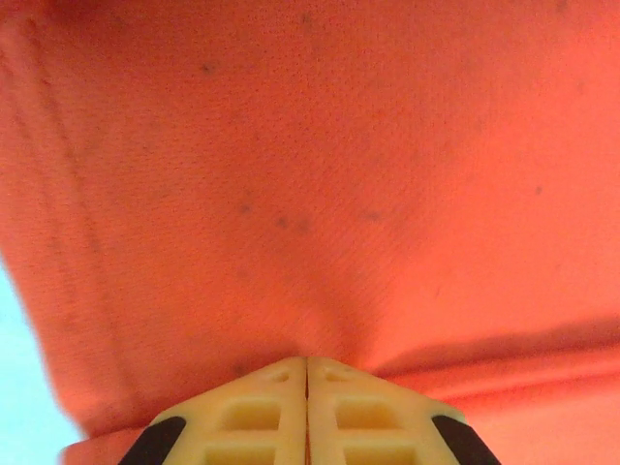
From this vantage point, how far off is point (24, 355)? Roughly 8.6 centimeters.
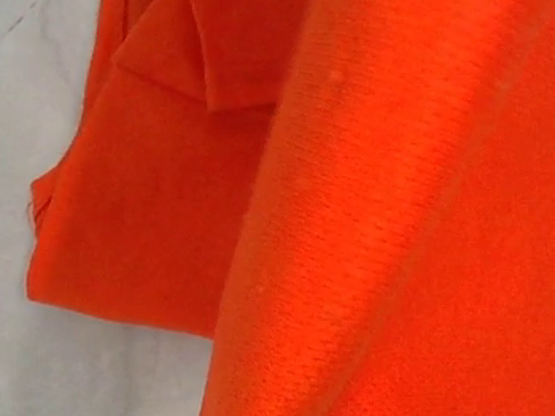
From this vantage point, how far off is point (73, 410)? Roughly 25.0 centimeters.
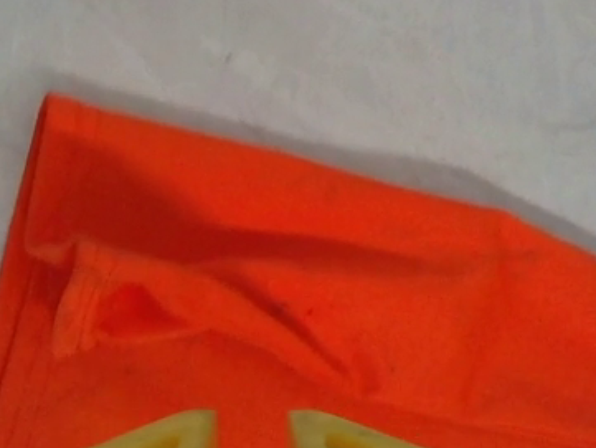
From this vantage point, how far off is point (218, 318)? Roughly 21.8 centimeters.
